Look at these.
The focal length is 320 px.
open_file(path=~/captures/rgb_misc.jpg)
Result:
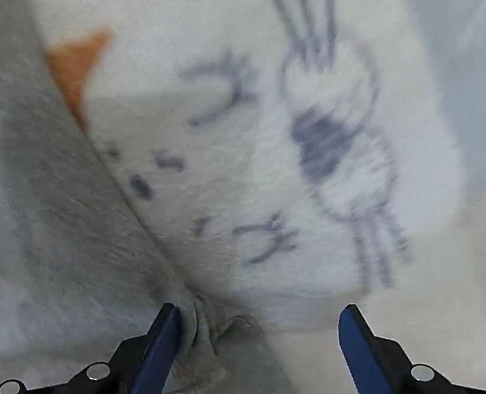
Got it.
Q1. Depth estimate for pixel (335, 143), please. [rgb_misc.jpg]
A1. ~13.7 cm

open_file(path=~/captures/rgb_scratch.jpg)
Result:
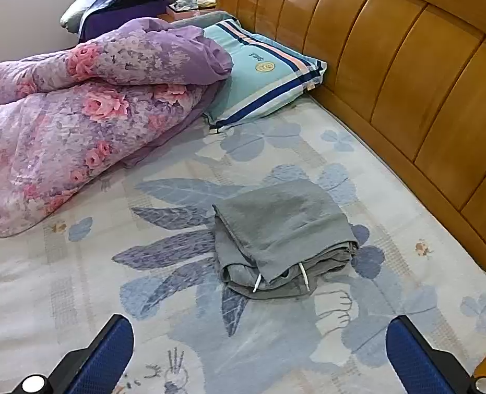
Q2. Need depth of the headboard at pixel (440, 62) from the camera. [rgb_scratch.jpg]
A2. ~58.8 cm

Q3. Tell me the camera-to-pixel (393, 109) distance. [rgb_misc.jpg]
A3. ~13.3 cm

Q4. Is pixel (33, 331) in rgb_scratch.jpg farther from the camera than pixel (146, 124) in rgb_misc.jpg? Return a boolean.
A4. true

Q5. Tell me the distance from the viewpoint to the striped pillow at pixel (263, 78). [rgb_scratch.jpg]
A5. ~93.5 cm

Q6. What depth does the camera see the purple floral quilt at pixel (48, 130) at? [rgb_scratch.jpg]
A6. ~69.3 cm

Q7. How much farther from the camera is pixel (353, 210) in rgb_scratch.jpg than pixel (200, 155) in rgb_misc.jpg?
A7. 57.1 cm

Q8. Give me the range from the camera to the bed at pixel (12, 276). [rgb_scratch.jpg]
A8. ~57.1 cm

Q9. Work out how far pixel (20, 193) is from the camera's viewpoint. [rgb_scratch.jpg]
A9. ~64.0 cm

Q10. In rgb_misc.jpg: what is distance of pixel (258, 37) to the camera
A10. ~12.8 cm

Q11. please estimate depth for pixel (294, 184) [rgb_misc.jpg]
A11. ~14.1 cm

